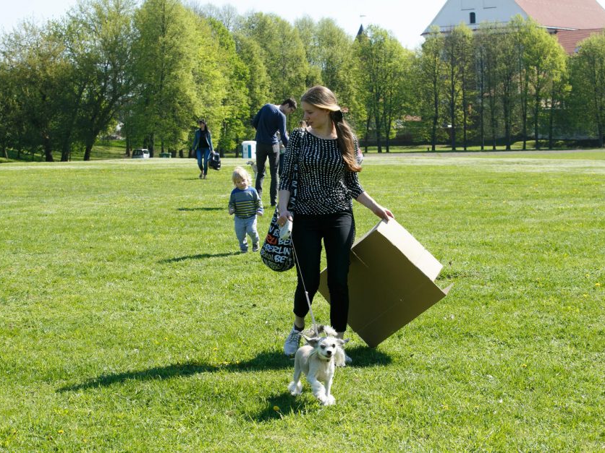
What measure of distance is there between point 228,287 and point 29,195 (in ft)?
43.3

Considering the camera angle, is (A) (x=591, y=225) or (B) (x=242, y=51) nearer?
(A) (x=591, y=225)

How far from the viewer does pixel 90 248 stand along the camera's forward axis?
34.4 ft

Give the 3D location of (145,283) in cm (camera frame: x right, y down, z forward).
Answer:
(-181, 66, 811)

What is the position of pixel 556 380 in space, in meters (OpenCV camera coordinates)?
(1.75, 1.06, 4.88)

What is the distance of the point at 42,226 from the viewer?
1277 centimetres

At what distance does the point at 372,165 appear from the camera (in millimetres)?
37332

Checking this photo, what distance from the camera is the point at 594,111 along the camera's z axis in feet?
259

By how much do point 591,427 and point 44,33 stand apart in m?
67.9

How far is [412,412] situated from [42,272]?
5977mm

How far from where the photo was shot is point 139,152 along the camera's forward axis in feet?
221

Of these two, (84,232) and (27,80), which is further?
(27,80)

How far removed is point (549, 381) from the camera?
192 inches

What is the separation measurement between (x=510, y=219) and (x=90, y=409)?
1000 centimetres

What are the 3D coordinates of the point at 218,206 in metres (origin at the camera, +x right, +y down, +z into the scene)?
(-1.83, -0.43, 15.52)

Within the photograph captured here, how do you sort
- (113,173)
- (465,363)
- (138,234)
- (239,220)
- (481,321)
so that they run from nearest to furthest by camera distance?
(465,363)
(481,321)
(239,220)
(138,234)
(113,173)

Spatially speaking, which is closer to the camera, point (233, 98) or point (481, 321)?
point (481, 321)

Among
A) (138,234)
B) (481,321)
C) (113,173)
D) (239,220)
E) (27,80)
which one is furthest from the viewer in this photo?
(27,80)

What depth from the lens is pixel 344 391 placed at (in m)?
4.74

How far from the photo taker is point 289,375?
5.10 m

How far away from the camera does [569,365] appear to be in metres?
5.20

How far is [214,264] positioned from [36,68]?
200 feet

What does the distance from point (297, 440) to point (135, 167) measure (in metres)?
31.5
